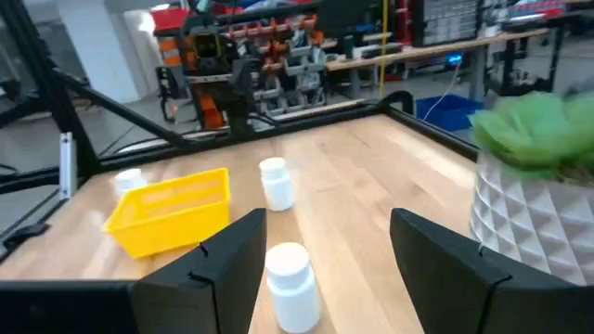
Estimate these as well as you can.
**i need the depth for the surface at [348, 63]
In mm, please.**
about 2242 millimeters

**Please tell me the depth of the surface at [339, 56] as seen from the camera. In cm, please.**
about 243.5 centimeters

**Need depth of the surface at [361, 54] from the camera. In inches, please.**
about 92.3 inches

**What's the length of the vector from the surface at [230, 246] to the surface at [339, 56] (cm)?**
about 256.1 centimeters

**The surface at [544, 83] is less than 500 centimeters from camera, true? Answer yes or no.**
yes

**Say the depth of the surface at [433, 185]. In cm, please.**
about 43.7 centimeters

